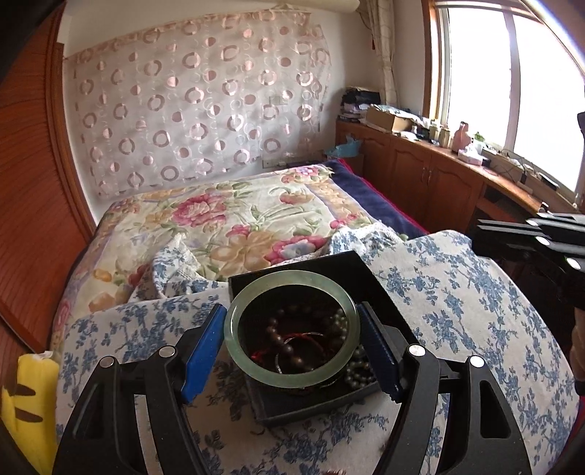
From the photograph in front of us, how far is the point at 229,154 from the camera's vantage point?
1.79 metres

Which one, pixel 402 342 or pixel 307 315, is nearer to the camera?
pixel 402 342

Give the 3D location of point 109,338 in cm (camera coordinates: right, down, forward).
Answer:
(-22.3, 10.9, 18.9)

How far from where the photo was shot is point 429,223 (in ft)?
4.29

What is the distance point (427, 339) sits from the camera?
197 mm

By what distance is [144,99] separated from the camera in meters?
1.19

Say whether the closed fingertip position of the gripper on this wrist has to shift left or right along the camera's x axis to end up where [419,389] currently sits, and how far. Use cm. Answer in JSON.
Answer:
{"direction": "right", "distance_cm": 4.1}

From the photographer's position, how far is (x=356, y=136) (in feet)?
5.70

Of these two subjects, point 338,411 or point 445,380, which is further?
point 338,411

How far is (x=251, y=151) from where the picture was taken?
1850mm

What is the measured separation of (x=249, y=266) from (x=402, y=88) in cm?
201.6

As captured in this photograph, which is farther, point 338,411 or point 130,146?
point 130,146

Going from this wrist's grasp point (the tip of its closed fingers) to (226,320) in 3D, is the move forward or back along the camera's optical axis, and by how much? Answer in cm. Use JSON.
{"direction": "back", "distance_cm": 2.1}

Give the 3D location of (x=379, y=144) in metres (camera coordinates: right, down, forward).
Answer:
(0.681, -0.814, 1.530)

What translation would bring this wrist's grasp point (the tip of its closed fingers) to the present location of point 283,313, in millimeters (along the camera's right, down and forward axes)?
(-8, 30, 87)

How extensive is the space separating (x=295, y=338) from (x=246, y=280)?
0.228 ft

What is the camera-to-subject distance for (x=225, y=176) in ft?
6.23

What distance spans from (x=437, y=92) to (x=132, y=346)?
223.1 centimetres

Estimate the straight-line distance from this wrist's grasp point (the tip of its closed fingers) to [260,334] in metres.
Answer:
0.09

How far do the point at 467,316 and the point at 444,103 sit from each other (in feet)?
6.53

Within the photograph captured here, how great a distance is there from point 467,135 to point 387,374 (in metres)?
1.66

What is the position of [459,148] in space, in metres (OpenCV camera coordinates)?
(1.099, -0.657, 1.069)

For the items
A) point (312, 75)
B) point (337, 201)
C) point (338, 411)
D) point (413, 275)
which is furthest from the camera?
point (312, 75)

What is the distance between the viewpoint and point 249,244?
0.76 metres

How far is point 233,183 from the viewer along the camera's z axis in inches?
46.81

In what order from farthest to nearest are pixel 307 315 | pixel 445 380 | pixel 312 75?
pixel 312 75, pixel 307 315, pixel 445 380

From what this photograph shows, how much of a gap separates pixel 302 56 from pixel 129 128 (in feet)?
5.16
